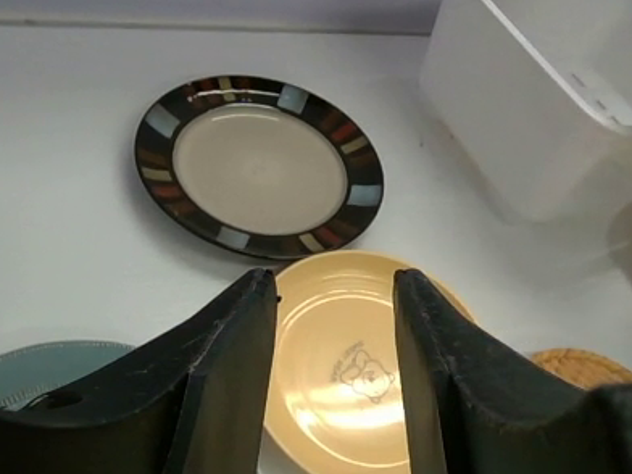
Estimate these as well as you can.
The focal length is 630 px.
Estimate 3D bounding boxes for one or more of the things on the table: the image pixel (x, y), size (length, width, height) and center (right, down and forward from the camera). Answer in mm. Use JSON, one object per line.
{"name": "brown rimmed plate", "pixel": [255, 166], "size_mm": [210, 203, 24], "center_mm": [-47, -63, 569]}

